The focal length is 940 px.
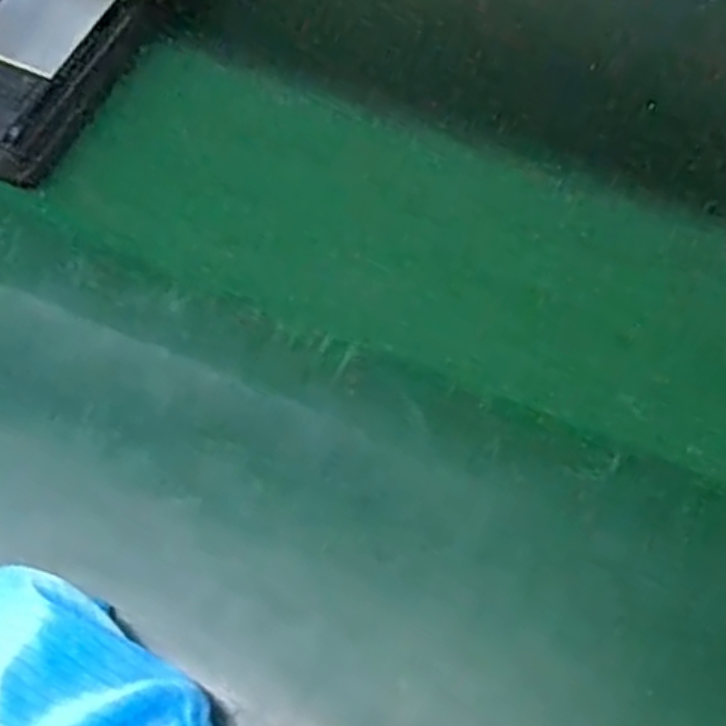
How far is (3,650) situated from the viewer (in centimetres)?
26.4

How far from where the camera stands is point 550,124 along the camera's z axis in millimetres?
544

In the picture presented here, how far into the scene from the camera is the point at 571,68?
55.7 centimetres

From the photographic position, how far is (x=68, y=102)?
437 millimetres

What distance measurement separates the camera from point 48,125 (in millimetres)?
431

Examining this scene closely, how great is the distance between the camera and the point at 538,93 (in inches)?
21.53

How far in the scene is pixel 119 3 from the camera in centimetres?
45.9

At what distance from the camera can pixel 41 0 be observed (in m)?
0.455
